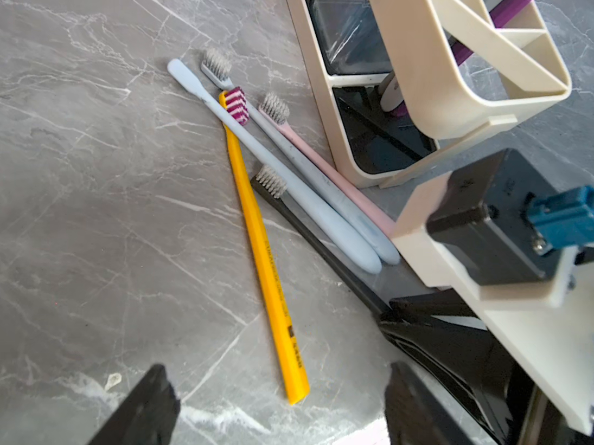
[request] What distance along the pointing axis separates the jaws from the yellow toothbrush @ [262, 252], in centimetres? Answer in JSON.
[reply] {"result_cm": 11.4}
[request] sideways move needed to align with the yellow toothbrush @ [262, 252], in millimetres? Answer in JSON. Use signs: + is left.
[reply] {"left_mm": 12}
